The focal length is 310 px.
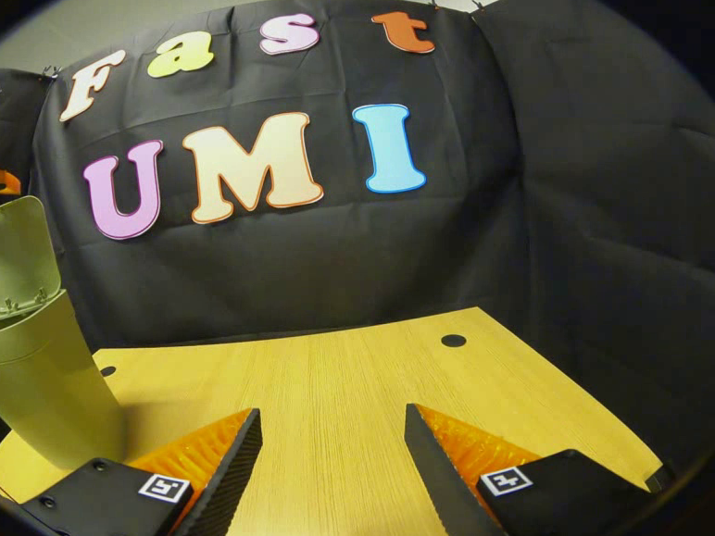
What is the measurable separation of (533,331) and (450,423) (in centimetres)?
93.9

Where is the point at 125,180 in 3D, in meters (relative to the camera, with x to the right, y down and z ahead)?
(-0.633, -0.311, 0.644)

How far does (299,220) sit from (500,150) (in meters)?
0.627

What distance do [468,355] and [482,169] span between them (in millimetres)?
582

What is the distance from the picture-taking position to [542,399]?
321 millimetres

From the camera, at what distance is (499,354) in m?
0.454

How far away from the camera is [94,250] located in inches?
25.61

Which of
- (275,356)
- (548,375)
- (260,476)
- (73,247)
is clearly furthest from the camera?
(73,247)

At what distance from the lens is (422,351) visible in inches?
19.79

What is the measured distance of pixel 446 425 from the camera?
114mm

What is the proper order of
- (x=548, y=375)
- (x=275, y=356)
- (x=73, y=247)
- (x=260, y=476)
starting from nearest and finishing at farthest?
1. (x=260, y=476)
2. (x=548, y=375)
3. (x=275, y=356)
4. (x=73, y=247)

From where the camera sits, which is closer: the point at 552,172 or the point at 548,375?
the point at 548,375

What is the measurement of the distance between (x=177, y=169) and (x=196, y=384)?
613 millimetres

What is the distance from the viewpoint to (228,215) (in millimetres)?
699

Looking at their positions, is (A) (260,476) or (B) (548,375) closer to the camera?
(A) (260,476)

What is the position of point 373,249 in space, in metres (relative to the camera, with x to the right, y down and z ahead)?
(0.041, -0.054, 0.757)

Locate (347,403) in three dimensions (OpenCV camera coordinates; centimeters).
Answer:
(-0.9, 20.9, 38.1)

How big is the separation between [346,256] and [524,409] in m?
0.556

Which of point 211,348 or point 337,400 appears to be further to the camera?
point 211,348

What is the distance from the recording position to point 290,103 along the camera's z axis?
0.692 metres

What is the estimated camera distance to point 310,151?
70.6cm

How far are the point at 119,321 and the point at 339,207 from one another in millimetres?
745

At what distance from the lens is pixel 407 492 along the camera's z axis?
21.9cm
